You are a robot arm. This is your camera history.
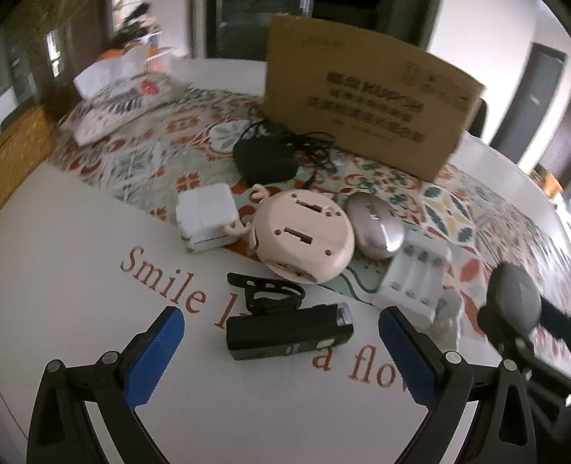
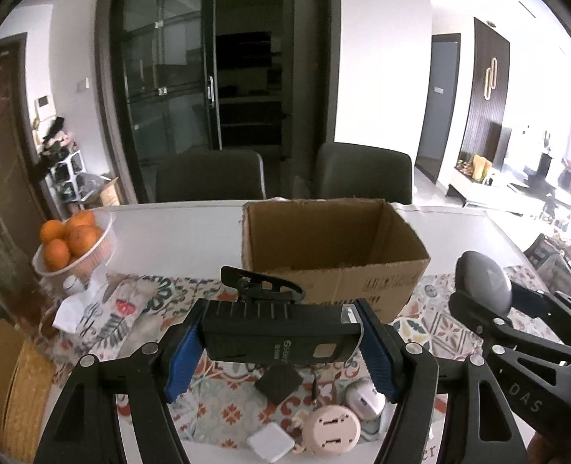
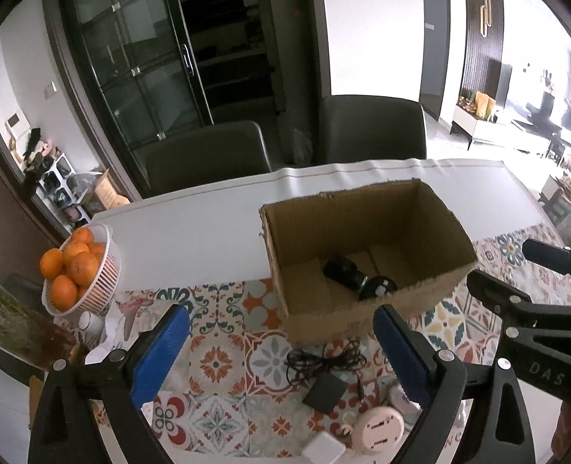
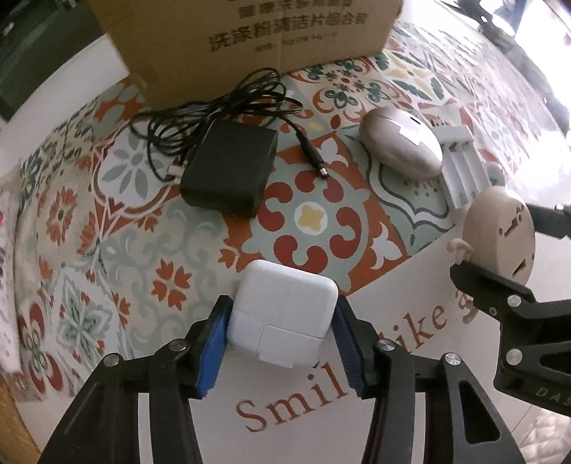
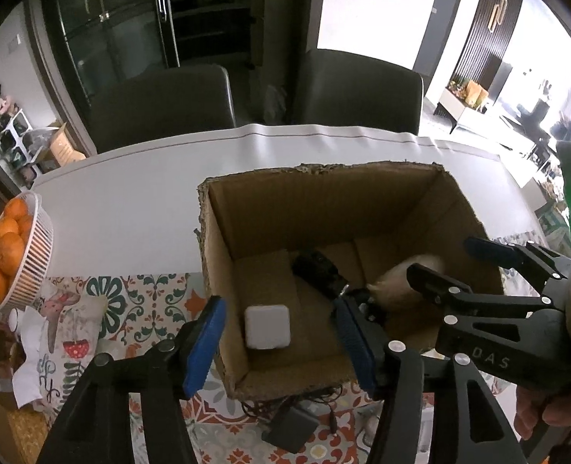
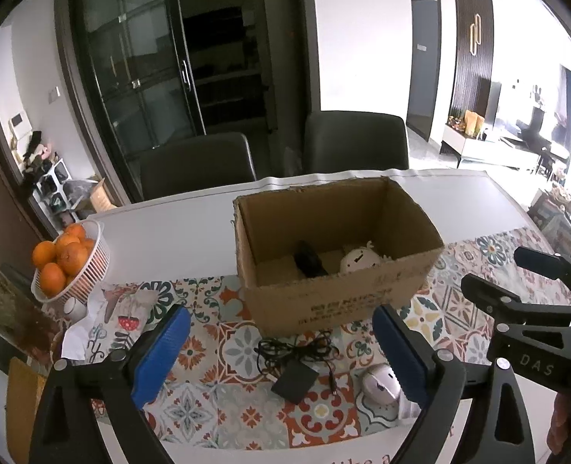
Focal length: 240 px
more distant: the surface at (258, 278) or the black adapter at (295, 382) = The surface at (258, 278).
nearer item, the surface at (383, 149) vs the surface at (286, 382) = The surface at (286, 382).
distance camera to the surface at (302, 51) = 44 inches.
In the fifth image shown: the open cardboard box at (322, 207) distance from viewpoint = 9 inches.
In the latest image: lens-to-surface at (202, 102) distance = 104 inches.
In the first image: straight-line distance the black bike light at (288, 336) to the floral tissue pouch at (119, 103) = 15 inches.
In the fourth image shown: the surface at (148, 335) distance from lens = 5 inches.
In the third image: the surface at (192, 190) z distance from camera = 23 inches.
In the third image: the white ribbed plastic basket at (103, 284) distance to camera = 14 inches.
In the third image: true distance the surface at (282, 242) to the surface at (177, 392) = 11 inches.
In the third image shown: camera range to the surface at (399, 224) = 14 inches.
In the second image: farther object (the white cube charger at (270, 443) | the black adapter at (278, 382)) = The black adapter.
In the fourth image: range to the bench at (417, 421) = 4 inches.
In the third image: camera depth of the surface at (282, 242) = 13 inches.
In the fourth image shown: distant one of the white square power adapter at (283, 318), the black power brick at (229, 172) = The black power brick.
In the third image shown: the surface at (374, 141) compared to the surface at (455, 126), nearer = The surface at (374, 141).
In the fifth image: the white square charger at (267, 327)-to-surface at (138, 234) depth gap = 3 inches.
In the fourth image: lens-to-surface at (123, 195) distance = 6 inches.
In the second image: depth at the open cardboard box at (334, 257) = 17 inches.
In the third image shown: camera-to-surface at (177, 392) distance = 11 inches.
